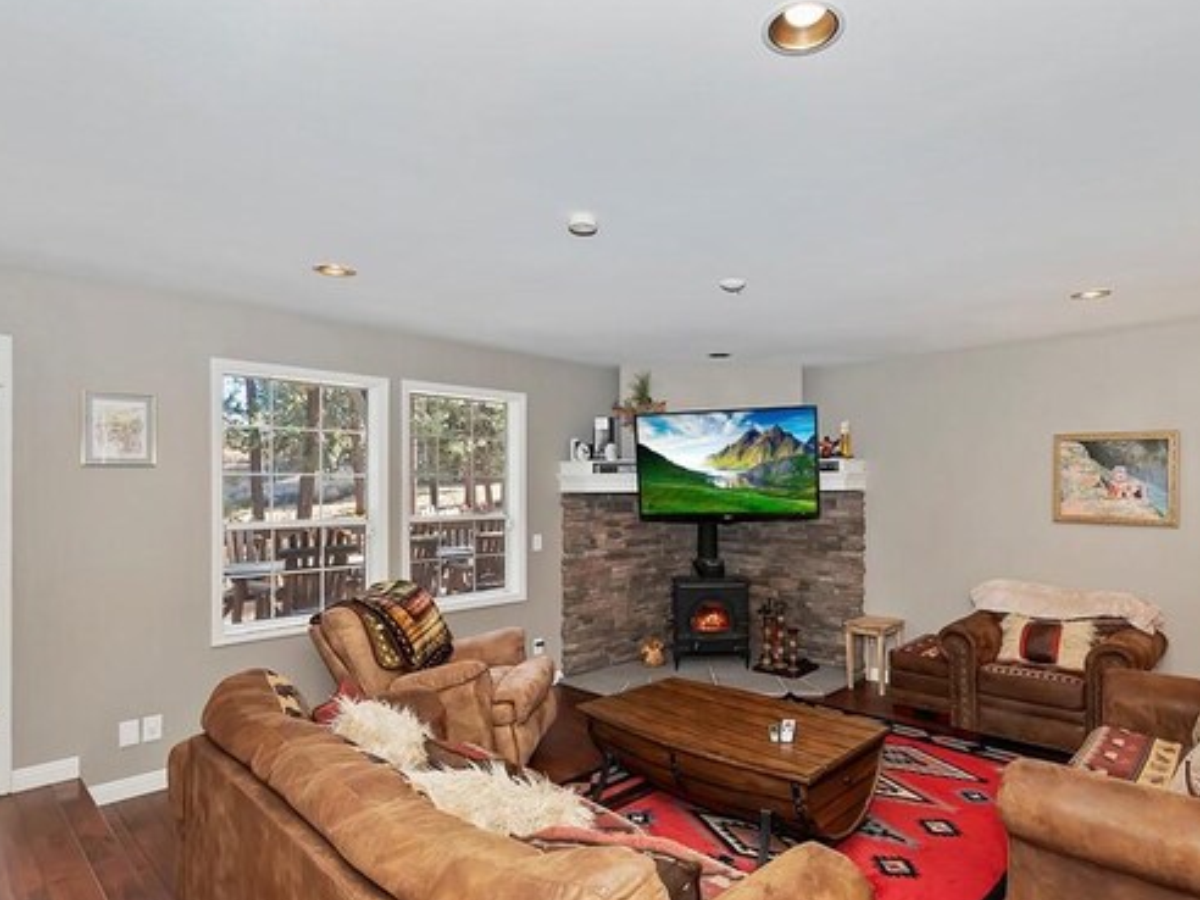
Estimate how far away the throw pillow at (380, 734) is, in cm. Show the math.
Endpoints: (336, 707), (428, 754)
Actual size ~ 28.9 cm
Apparent size = sqrt((428 - 336)**2 + (754 - 707)**2) = 103 px
Focal length ~ 740 px
Depth = focal length * actual size / apparent size = 740 * 28.9 / 103 = 207.6 cm
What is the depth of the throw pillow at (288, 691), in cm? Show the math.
Endpoints: (272, 669), (298, 718)
Actual size ~ 17.6 cm
Apparent size = sqrt((298 - 272)**2 + (718 - 669)**2) = 55 px
Depth = focal length * actual size / apparent size = 740 * 17.6 / 55 = 236.8 cm
